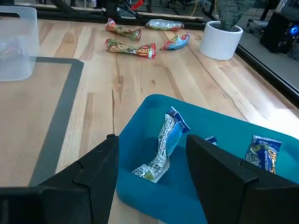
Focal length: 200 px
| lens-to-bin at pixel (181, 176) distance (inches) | 9.8 |
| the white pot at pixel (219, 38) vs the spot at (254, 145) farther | white pot at pixel (219, 38) |
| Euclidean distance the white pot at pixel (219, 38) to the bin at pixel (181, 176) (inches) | 15.8 |
